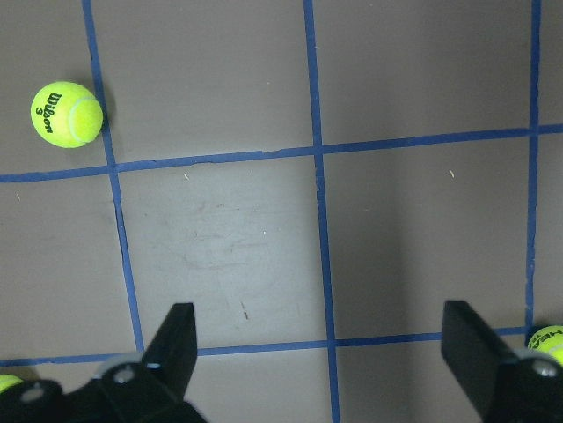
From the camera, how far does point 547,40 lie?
43.8cm

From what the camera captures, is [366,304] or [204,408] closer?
[366,304]

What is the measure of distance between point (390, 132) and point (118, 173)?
1.031 ft

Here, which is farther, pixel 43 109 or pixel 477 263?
pixel 477 263

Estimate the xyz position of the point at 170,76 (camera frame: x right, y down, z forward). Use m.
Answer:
(-0.131, -0.148, 0.455)

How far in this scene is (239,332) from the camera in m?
0.509

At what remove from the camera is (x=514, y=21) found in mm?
436

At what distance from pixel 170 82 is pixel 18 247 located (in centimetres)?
27.3

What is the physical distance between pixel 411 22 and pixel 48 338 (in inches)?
22.48

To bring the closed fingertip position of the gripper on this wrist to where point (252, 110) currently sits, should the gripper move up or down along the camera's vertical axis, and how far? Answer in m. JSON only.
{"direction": "up", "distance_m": 0.149}

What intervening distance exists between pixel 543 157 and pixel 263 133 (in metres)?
0.315

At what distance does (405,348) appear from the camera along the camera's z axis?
50.7 centimetres

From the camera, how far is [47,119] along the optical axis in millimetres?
406

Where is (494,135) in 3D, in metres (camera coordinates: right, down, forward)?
(0.229, -0.083, 0.457)

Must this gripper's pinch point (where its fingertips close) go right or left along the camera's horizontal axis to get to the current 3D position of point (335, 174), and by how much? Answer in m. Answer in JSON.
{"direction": "right", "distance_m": 0.042}

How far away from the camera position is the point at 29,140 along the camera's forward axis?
1.548ft

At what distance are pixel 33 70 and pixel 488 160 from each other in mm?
519

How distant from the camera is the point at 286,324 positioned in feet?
1.658

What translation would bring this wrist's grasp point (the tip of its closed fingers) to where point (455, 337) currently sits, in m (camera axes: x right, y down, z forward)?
(0.042, 0.003, -0.026)

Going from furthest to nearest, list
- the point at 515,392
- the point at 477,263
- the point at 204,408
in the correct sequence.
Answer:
the point at 204,408 > the point at 477,263 > the point at 515,392

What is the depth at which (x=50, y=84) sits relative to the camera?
0.416 m

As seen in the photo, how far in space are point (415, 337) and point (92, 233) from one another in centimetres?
41.0

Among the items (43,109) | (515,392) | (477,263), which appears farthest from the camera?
(477,263)

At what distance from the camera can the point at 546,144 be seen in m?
0.458

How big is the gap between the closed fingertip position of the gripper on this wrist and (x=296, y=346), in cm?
37.5

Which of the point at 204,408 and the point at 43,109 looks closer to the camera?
the point at 43,109

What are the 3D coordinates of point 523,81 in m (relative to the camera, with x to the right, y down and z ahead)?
(0.256, -0.139, 0.446)
